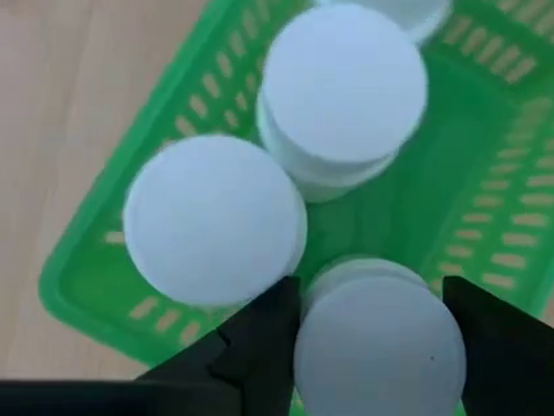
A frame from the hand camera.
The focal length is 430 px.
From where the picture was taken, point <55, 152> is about 16.3 cm away.
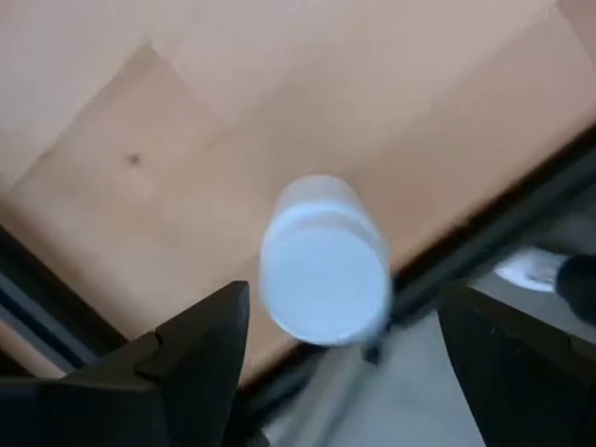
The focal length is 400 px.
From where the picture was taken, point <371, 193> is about 17.7 cm away.
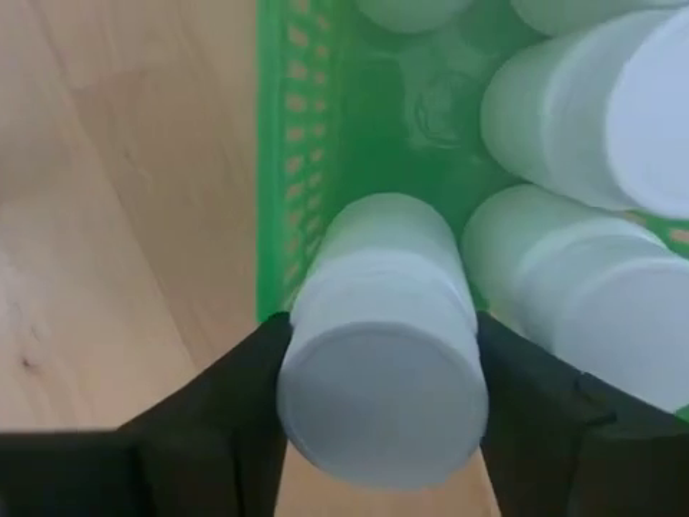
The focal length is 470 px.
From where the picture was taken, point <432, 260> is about 9.1 cm away.
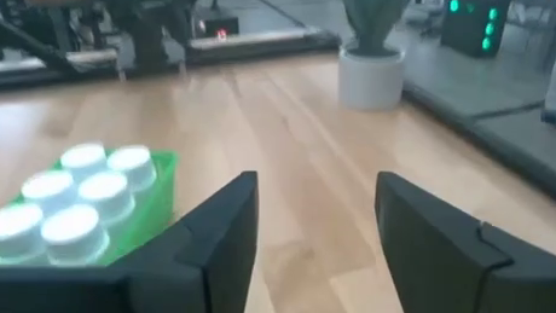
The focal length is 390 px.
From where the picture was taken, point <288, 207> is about 38.6 cm away.
